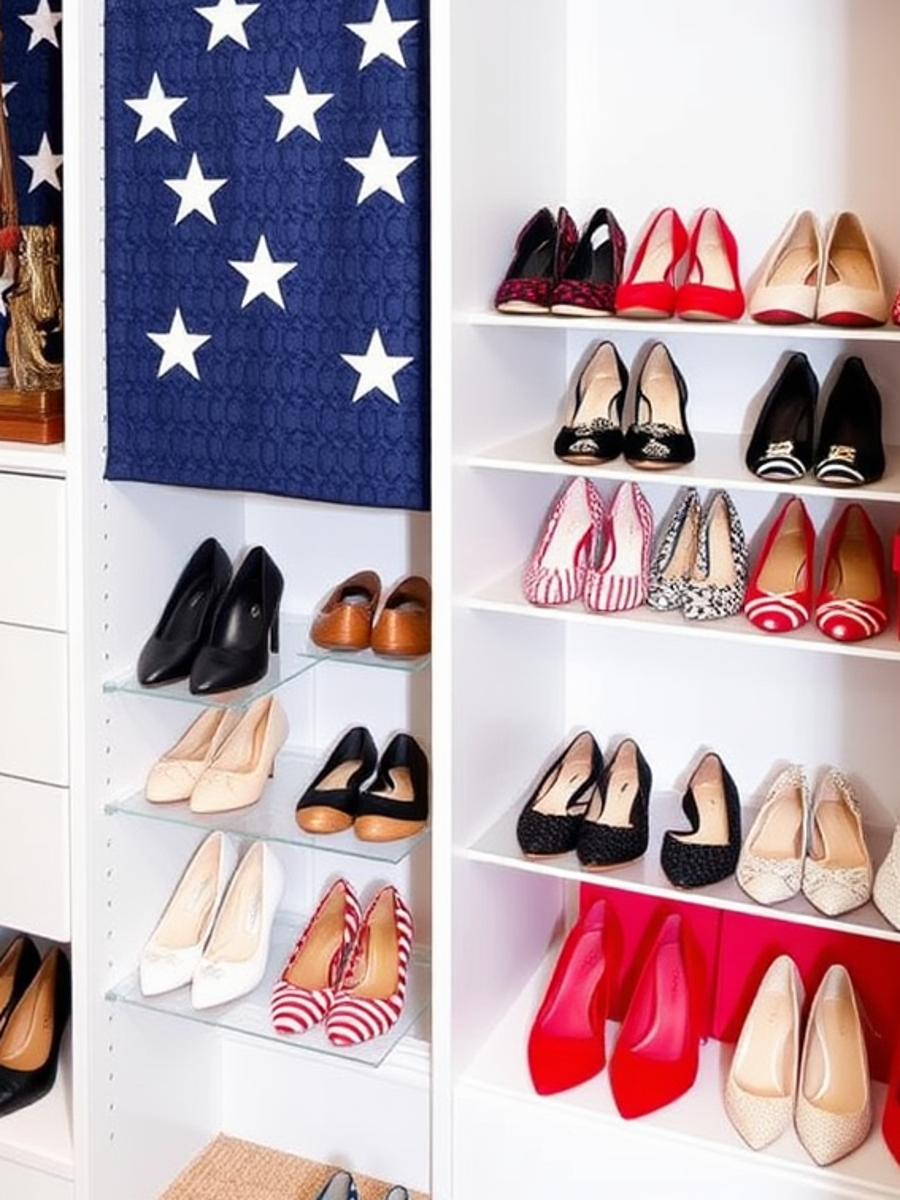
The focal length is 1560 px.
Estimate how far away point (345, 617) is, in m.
2.201
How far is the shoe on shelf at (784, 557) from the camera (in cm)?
204.5
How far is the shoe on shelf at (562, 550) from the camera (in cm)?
213.5
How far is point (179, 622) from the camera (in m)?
2.230
